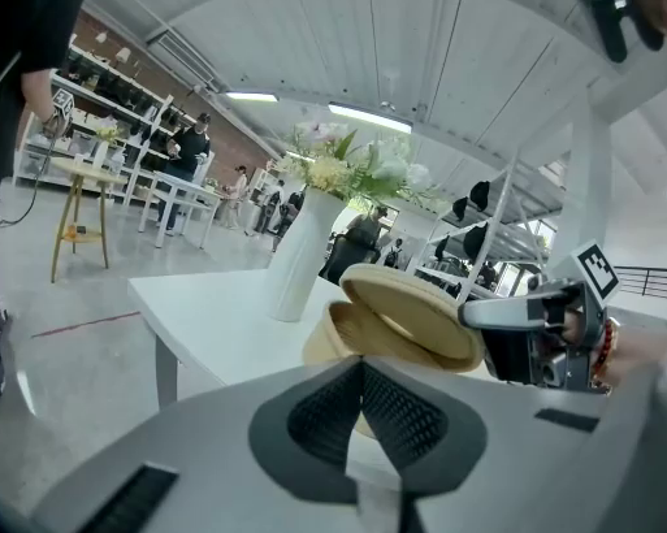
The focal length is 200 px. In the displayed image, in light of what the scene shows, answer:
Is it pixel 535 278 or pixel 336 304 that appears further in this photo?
pixel 336 304

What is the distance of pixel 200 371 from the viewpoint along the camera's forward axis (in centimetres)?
18.6

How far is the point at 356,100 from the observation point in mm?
2407

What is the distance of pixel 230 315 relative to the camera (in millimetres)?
298

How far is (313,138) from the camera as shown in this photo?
0.278m

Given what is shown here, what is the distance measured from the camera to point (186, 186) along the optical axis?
1989 millimetres

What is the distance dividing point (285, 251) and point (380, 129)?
130.88 inches

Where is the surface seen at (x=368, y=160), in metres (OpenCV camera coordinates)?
(0.053, -0.168, 0.282)

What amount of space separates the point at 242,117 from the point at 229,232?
2.902 metres

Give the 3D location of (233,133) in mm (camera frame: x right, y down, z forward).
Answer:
(-2595, -3292, 4125)

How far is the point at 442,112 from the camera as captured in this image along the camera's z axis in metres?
1.823

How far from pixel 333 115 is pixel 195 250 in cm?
316.2

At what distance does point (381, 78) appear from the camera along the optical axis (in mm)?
1772

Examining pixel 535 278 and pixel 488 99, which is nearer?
pixel 535 278

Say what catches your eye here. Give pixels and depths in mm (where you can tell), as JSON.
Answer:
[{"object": "raised lid", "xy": [407, 313]}, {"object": "box", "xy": [328, 342], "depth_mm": 225}]

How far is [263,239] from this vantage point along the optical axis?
4.714 meters

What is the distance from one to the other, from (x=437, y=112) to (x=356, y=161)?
2.709m

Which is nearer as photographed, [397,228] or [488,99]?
[488,99]
